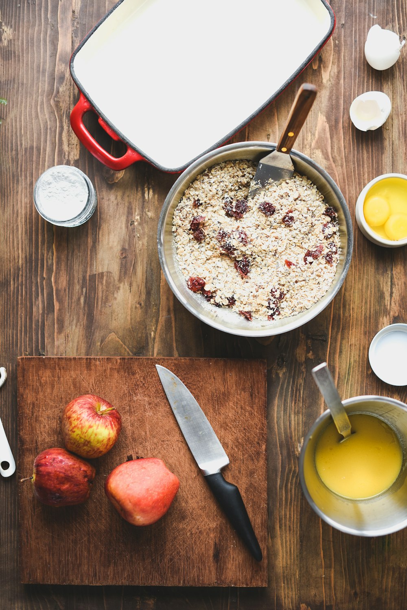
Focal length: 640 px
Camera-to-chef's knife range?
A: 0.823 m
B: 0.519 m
A
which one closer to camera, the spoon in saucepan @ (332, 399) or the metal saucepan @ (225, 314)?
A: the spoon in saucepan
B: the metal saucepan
A
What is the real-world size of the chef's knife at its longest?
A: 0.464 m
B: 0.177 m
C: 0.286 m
C
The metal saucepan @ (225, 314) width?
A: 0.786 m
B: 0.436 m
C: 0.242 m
C
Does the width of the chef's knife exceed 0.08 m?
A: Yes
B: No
B
